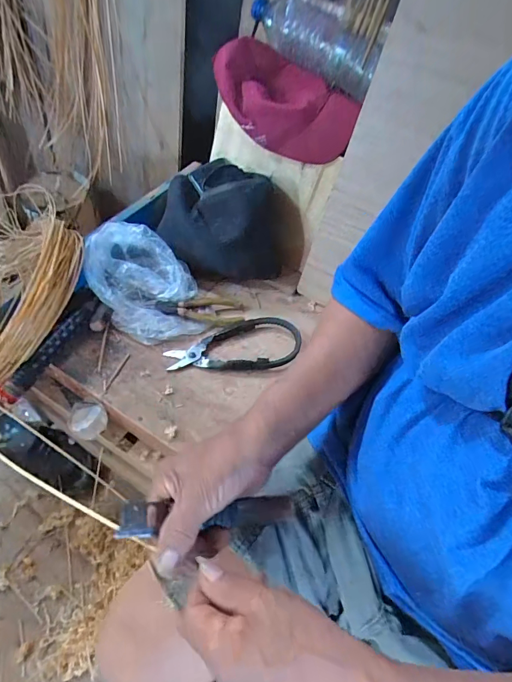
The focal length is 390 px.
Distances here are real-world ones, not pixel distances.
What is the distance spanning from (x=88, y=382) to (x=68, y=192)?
2.076 ft

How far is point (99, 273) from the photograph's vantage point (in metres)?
0.634

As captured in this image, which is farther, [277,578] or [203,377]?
[203,377]

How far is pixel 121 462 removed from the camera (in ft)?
2.220

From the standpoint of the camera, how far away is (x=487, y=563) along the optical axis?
0.843 feet

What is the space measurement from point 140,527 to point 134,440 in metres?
0.353

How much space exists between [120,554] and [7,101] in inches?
40.11

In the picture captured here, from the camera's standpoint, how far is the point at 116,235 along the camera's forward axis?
0.644 m

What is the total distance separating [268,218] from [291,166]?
0.097 meters

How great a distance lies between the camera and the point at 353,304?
14.71 inches

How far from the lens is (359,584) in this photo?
344mm

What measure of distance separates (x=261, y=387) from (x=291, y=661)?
41.0 cm

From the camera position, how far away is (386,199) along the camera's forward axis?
636 millimetres

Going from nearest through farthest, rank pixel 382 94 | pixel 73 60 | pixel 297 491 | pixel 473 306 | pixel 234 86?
pixel 473 306 < pixel 297 491 < pixel 382 94 < pixel 234 86 < pixel 73 60

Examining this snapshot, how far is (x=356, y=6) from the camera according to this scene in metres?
0.648

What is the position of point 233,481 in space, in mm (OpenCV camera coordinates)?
(-17, 108, 302)

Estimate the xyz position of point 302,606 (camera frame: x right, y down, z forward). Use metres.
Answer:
(0.030, 0.173, 0.256)

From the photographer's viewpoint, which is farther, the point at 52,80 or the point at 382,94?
the point at 52,80

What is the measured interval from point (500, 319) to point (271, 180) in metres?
0.554

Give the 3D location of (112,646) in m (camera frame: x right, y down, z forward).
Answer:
(-0.119, 0.255, 0.328)

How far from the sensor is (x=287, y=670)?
0.224m

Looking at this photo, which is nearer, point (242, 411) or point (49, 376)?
point (242, 411)

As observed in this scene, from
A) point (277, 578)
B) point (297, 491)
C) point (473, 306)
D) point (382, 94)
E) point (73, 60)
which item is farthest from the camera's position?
point (73, 60)
